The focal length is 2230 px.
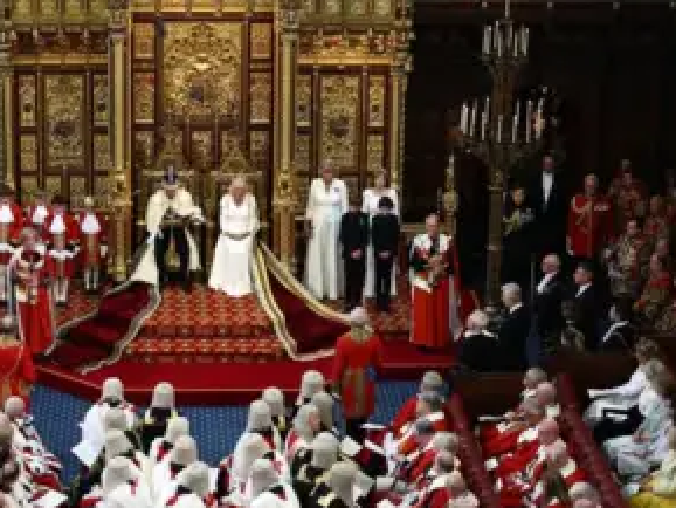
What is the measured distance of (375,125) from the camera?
29258 mm

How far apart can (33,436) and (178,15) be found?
8387mm

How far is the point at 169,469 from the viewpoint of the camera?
1968 cm

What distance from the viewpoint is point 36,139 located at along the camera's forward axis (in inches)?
1147

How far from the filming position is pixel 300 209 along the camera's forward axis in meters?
29.1

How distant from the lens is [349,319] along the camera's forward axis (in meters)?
23.7

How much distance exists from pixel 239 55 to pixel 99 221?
2.80 meters

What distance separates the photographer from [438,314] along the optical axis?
26.3 metres

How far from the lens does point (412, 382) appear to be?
25881mm

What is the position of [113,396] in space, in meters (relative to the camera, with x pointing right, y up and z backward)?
(-2.11, -1.34, -20.95)

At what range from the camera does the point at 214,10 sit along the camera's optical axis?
28.4 m

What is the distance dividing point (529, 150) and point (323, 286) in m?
4.20

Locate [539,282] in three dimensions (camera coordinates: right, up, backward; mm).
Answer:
(2557, -357, -28668)

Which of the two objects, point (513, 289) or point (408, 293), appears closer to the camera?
point (513, 289)

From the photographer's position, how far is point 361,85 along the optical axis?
29.1 metres

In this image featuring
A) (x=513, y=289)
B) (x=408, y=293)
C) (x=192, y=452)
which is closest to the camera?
(x=192, y=452)

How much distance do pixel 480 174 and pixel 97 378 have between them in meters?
7.79

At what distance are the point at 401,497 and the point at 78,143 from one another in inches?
395

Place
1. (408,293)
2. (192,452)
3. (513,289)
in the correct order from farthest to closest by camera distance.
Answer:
(408,293) > (513,289) > (192,452)

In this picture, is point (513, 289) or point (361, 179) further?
point (361, 179)

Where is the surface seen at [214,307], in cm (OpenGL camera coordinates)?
(-149, -65, -2679)

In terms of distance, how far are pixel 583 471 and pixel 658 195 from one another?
8043 mm
